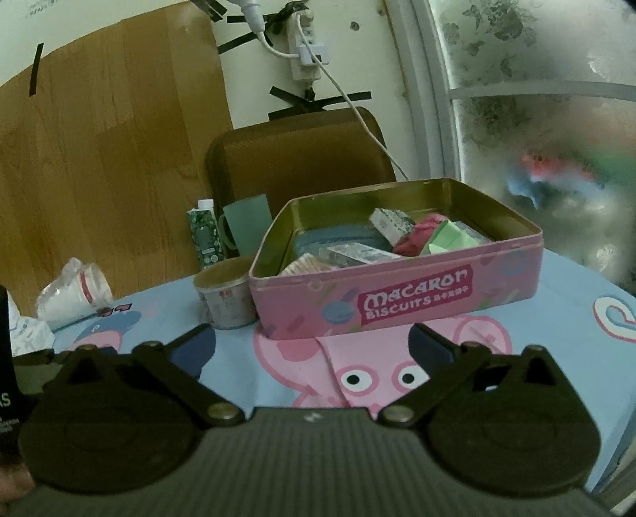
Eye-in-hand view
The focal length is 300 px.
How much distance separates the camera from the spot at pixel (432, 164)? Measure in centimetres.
Approximately 59.7 cm
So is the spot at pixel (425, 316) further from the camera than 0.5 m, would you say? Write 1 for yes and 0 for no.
0
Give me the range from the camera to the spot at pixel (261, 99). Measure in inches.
Approximately 19.0 in
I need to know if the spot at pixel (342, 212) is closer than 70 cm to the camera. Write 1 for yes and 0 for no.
1
